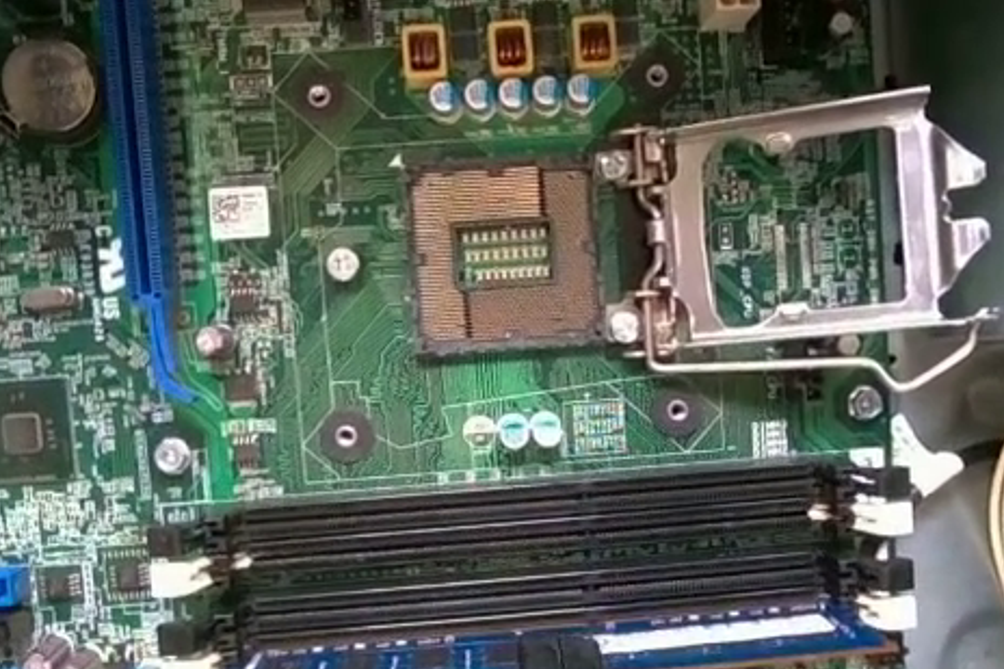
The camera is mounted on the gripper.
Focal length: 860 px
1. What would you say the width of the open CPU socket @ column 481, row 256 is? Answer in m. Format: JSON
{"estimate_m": 0.039}
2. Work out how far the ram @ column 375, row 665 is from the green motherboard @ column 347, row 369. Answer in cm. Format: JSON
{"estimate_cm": 6.4}
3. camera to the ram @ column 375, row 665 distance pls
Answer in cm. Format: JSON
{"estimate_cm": 18.0}
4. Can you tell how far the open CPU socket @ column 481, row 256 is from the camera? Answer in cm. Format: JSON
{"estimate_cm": 18.9}
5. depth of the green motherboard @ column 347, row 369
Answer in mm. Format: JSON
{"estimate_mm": 190}
